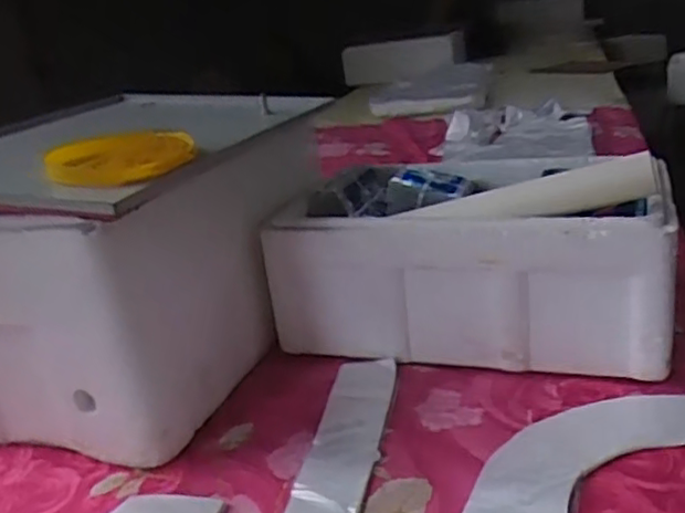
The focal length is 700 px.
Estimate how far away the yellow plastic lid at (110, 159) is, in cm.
62.7
